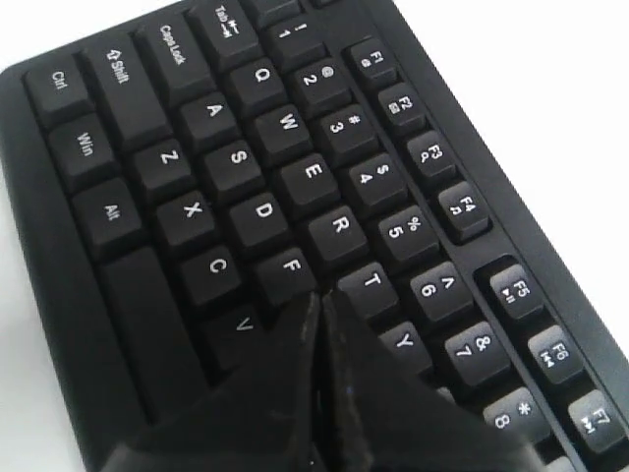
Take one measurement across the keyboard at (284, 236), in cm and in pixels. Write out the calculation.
Real size: about 15.6 cm
Opposite edges: (21, 236), (543, 236)
Size in the image = 543 - 21 = 522 px
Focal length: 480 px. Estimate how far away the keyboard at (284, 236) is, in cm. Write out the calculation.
Depth = focal length * real size / size in the image = 480 * 15.6 / 522 = 14.3 cm
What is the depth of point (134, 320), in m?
0.134
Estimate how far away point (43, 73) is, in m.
0.157
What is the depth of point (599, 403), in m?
0.128
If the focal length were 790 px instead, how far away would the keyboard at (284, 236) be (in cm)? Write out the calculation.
Depth = focal length * real size / size in the image = 790 * 15.6 / 522 = 23.6 cm
